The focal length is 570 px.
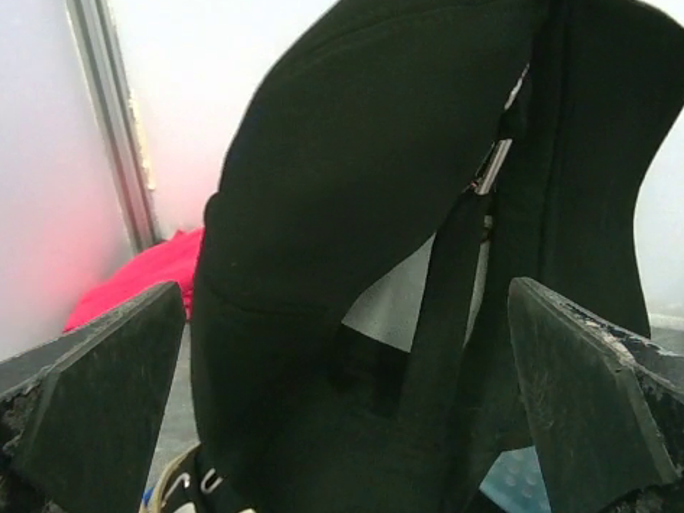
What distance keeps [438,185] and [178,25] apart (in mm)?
545

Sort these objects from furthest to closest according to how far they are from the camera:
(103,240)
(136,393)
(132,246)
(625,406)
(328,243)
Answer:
(132,246) > (103,240) > (328,243) > (136,393) > (625,406)

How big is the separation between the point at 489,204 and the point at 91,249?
2.065 ft

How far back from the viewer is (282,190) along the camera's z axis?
0.483ft

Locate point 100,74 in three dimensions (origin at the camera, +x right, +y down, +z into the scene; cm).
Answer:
(-27.6, -20.8, 63.6)

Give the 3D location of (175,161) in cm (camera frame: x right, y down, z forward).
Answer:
(-21.0, -12.1, 71.0)

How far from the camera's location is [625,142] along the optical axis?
0.17 m

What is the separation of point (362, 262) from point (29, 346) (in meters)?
0.59

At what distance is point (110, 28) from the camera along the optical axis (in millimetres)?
620

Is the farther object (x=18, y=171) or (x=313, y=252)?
(x=18, y=171)

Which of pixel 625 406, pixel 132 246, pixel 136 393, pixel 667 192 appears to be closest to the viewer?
pixel 625 406

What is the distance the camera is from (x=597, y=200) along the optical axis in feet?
0.60

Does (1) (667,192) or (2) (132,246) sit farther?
(2) (132,246)

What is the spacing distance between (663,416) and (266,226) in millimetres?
101

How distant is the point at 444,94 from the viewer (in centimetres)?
14.4

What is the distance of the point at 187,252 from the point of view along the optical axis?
0.68m

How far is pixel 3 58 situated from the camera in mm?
529

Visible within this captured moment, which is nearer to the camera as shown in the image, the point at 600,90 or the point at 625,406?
the point at 625,406

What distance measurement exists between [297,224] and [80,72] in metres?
0.59

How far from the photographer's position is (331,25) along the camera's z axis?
14.8 cm

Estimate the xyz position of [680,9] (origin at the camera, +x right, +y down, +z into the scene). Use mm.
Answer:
(278, -203, 441)

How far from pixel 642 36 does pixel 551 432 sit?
0.12m

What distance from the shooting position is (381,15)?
0.474ft
